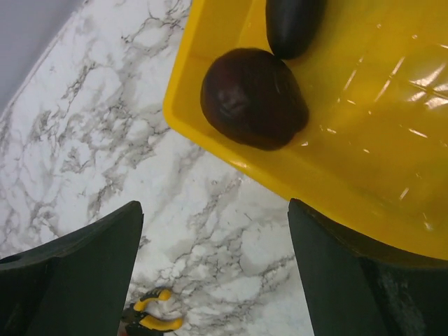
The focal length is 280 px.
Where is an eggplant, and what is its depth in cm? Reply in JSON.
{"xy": [295, 24], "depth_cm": 19.0}
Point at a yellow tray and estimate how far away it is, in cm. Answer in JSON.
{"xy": [364, 161], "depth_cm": 22.0}
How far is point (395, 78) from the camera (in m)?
0.200
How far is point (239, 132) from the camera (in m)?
0.204
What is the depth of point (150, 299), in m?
0.368
